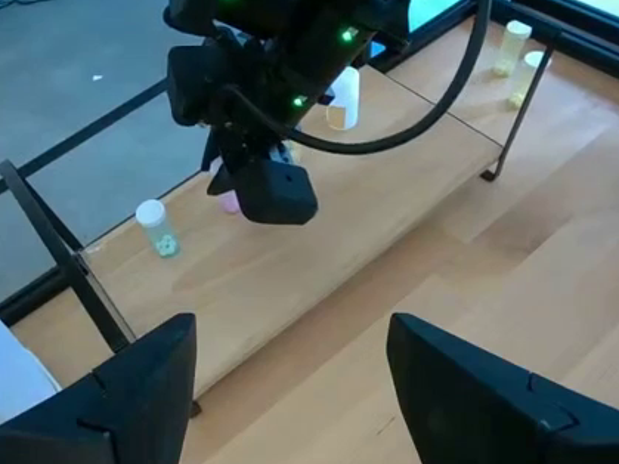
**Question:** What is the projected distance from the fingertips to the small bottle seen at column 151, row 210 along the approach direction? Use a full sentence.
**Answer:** To be level with the small bottle seen at column 151, row 210, the gripper must still advance 31.9 cm.

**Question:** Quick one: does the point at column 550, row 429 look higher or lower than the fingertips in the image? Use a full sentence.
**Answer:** In the image, the point at column 550, row 429 appears lower than the fingertips.

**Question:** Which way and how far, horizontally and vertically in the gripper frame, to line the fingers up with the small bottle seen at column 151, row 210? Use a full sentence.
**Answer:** Aligning the claw with the small bottle seen at column 151, row 210 in the gripper's own frame takes 9.6 cm to the left and 5.2 cm down.

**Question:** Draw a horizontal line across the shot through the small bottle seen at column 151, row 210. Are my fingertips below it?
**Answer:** Yes.

